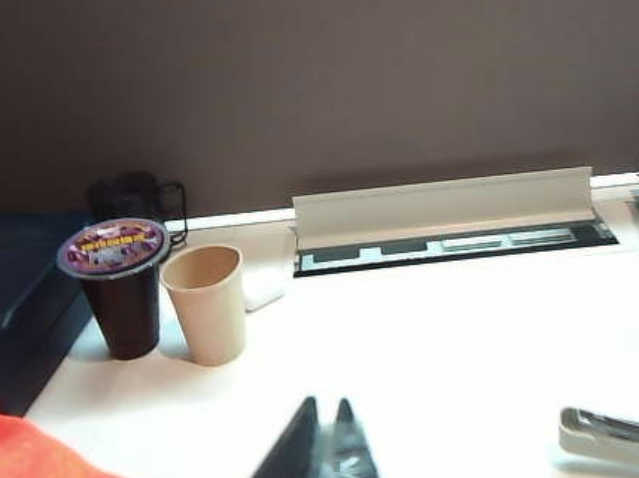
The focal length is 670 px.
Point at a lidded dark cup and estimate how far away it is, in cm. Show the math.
Location: (119, 285)
Edge pixels: (97, 222), (159, 326)
Size in pixels = √((159 − 97)² + (326 − 222)²) = 121 px
Actual size ≈ 11.4 cm
Depth = focal length × actual size ÷ size in pixels = 670 × 11.4 ÷ 121 = 63.1 cm
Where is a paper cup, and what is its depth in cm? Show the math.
Location: (206, 303)
Edge pixels: (200, 246), (205, 365)
Size in pixels = √((205 − 200)² + (365 − 246)²) = 119 px
Actual size ≈ 10.9 cm
Depth = focal length × actual size ÷ size in pixels = 670 × 10.9 ÷ 119 = 61.4 cm
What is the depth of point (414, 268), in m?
0.749
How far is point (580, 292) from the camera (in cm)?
68.6
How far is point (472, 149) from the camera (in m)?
0.842
